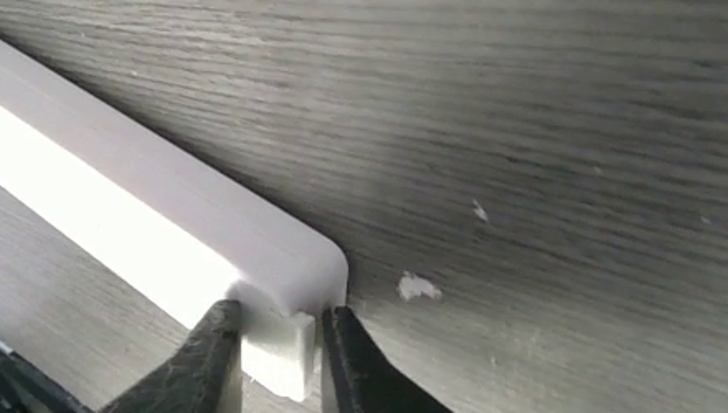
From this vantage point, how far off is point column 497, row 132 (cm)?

10.7

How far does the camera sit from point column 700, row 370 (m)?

0.108

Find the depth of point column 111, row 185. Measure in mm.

150

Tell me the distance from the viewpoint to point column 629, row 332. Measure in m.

0.113

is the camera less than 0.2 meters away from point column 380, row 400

Yes

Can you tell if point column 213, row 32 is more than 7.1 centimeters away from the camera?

Yes

